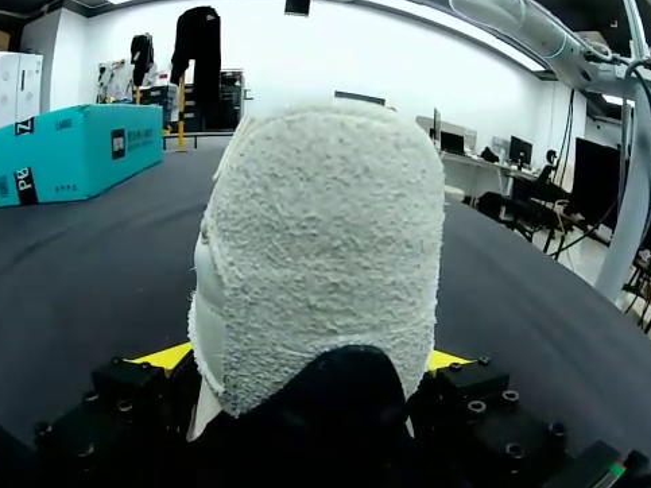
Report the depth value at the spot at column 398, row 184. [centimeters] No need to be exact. about 5 centimeters
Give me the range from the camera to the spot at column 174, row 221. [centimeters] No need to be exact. about 29 centimeters
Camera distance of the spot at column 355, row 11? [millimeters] about 2533 millimeters
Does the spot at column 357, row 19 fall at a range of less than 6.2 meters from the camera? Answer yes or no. yes
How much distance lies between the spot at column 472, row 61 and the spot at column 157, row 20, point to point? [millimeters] about 4124 millimeters
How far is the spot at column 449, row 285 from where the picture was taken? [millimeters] about 227 millimeters
